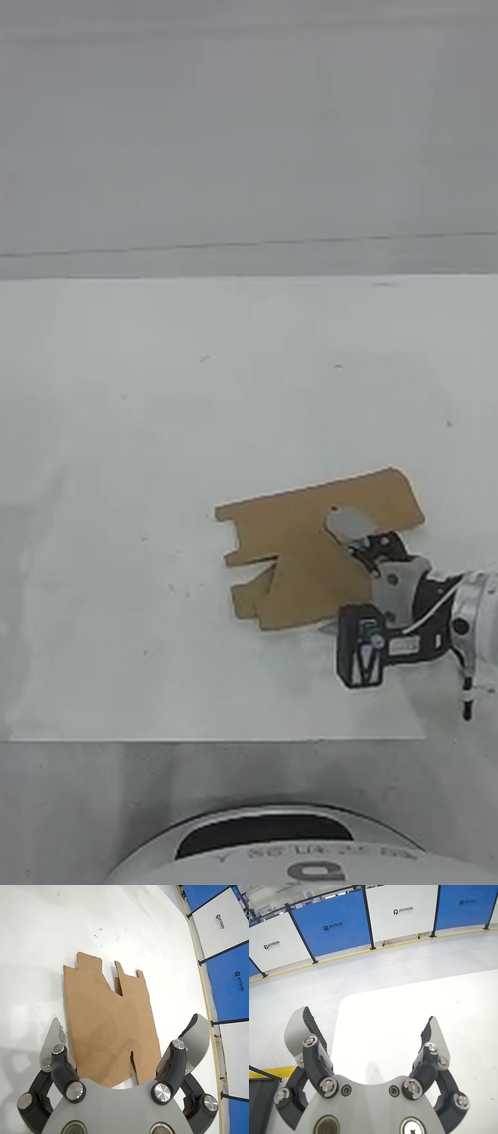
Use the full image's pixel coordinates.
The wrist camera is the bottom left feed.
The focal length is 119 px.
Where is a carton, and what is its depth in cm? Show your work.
Location: (108, 1017)
Edges: (100, 958), (121, 1082)
Span in the image = sqrt((121 - 100)^2 + (1082 - 958)^2) = 126 px
Real span: about 18.5 cm
Distance from the camera = focal length * real span / span in the image = 119 * 18.5 / 126 = 17.5 cm
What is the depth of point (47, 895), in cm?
15.2
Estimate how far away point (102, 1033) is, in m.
0.16
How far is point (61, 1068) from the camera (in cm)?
7.3
